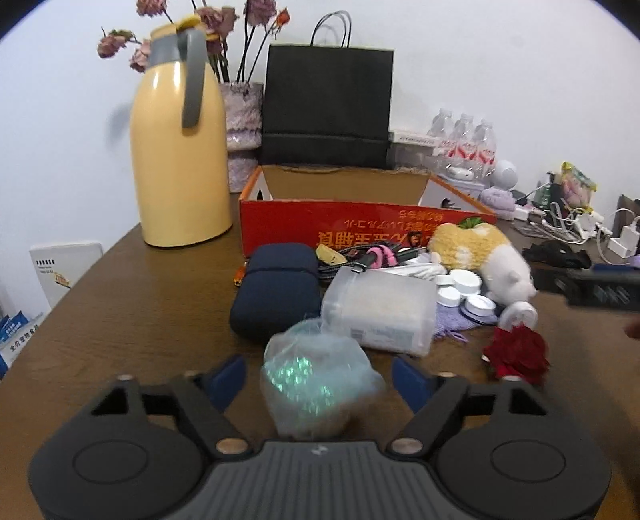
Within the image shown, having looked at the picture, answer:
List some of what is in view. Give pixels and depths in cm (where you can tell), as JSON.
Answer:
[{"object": "clear bag", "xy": [316, 380]}, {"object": "bench", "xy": [120, 288], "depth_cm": 28.1}]

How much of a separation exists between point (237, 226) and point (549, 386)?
437 mm

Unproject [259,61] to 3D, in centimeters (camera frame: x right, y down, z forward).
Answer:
(-13.8, -49.6, 49.9)

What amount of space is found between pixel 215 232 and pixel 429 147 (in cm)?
44.4

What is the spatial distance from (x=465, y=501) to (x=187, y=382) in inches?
3.44

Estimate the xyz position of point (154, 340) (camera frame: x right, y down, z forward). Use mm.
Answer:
(-144, 44, 224)

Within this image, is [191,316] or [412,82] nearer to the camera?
[191,316]

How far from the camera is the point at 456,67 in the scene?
526mm

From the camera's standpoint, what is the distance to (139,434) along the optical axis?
0.183 feet

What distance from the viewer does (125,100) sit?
1.730 feet

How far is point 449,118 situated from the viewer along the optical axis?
0.594 m

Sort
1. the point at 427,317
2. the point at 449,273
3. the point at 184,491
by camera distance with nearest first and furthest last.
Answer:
the point at 184,491
the point at 427,317
the point at 449,273

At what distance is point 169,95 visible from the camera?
0.259 metres

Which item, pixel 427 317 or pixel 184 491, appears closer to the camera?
pixel 184 491

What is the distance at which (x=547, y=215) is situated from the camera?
25.46 inches

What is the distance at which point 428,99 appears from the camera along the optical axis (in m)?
0.580

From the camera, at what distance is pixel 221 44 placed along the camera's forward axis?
0.378m

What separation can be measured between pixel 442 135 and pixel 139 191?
0.653 meters
